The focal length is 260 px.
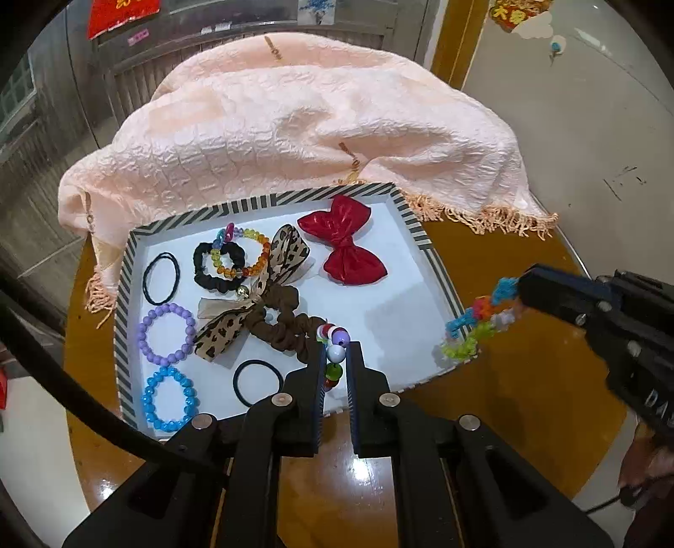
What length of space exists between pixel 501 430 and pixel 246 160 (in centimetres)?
41.3

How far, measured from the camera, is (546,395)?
0.22 metres

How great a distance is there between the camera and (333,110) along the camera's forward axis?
303 millimetres

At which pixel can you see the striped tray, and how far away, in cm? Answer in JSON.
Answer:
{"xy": [409, 217], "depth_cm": 28.5}

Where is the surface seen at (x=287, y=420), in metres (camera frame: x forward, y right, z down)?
(0.073, -0.016, 0.044)

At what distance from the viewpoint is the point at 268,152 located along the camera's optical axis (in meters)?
0.26

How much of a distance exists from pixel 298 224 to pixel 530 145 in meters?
0.53

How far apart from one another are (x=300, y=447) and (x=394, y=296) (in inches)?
8.47

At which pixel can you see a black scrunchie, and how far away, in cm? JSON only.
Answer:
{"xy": [204, 280], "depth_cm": 23.2}

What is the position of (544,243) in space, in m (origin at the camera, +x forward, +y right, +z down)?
(0.354, 0.372, -0.071)

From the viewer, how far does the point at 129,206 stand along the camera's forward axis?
23.6 centimetres

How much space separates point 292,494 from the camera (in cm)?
16.5

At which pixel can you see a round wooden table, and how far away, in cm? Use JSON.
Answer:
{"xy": [497, 421], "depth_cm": 20.9}

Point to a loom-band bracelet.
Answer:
(480, 322)

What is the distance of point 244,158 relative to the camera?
0.840ft

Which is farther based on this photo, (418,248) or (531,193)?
(531,193)

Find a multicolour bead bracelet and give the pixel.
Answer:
(335, 352)

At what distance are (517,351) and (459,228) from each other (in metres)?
0.19

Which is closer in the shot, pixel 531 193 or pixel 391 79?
pixel 391 79

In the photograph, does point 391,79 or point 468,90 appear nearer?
point 391,79

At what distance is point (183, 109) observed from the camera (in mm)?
219

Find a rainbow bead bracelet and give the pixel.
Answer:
(246,251)

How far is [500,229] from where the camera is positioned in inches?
13.83
